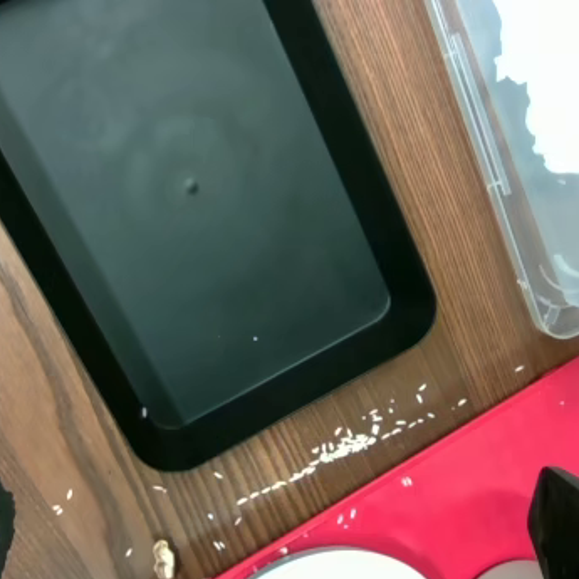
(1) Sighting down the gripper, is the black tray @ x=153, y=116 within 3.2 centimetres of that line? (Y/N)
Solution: N.
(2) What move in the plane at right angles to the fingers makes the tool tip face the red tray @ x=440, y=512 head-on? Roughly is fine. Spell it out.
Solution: Right by twelve centimetres, down by twenty-two centimetres.
